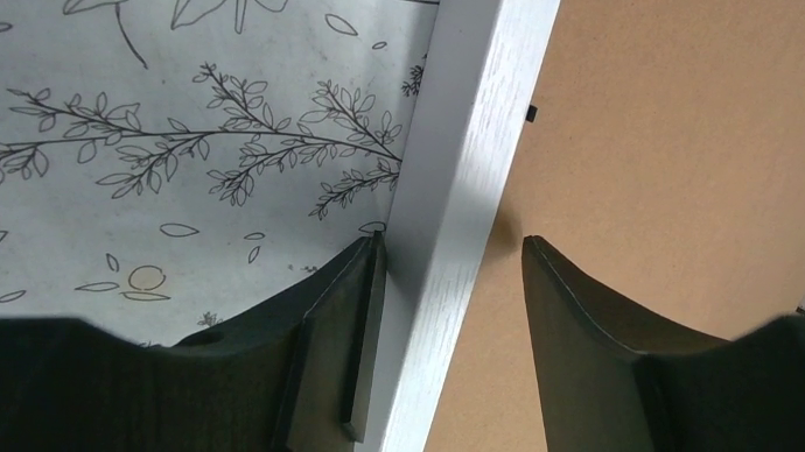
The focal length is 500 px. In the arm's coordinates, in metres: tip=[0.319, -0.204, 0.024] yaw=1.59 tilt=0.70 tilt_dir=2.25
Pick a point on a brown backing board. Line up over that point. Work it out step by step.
Brown backing board: at (754, 21)
Going straight down, the gripper lands at: (452, 240)
Offset right in the picture: about 0.127 m
Offset up in the picture: about 0.053 m
Picture right, in the arm's axes = (cos(yaw), sin(yaw)) = (cos(1.59), sin(1.59)) = (-0.019, 1.000)
Picture up, in the arm's axes = (-sin(yaw), cos(yaw)) = (-1.000, -0.019)
Move = offset right * picture right + offset up * picture up = 0.127 * (-0.019, 1.000) + 0.053 * (-1.000, -0.019) = (-0.055, 0.126) m
Goal = tip + move = (0.319, -0.204) + (-0.055, 0.126) = (0.264, -0.078) m
Distance to move = sqrt((-0.055)^2 + 0.126^2) = 0.137 m
Lined up before moving (within 0.02 m)? 0.137 >= 0.02, so no
